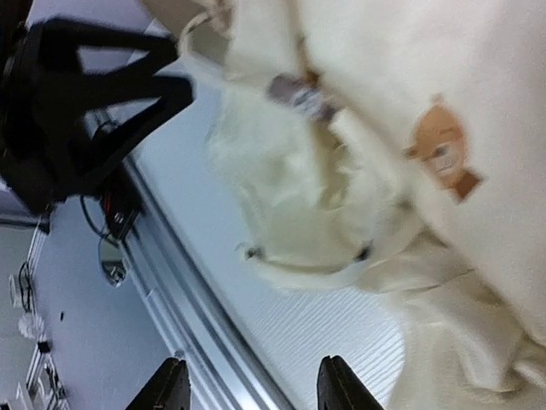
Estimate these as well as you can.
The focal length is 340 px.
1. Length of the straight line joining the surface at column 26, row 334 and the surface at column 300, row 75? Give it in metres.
0.830 metres
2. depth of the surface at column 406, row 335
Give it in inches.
8.8 inches
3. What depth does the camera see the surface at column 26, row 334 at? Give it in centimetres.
60.3 centimetres
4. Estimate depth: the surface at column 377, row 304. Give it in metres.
0.244 metres
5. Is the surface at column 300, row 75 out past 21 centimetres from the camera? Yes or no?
no
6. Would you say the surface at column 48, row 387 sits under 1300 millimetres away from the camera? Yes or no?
yes
